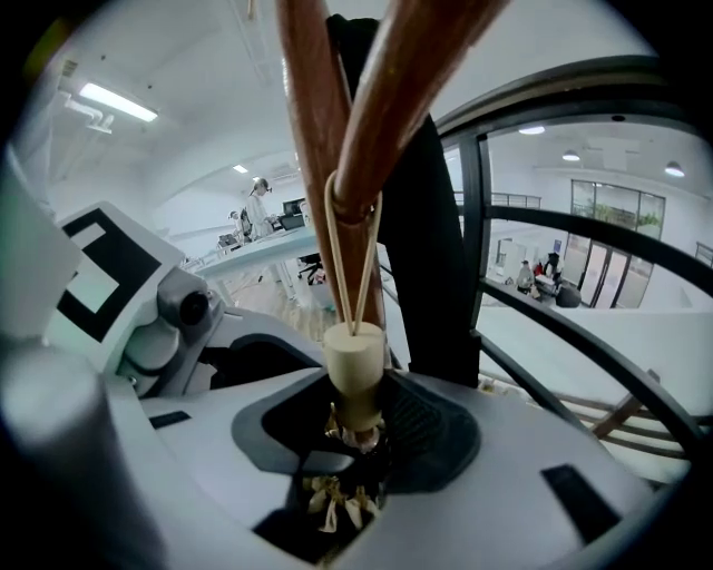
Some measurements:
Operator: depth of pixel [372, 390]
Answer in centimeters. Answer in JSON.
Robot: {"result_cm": 8.8}
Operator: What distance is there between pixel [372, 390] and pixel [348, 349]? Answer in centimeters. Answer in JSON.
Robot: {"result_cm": 3.2}
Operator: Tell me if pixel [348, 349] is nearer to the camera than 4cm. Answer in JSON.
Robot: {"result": false}
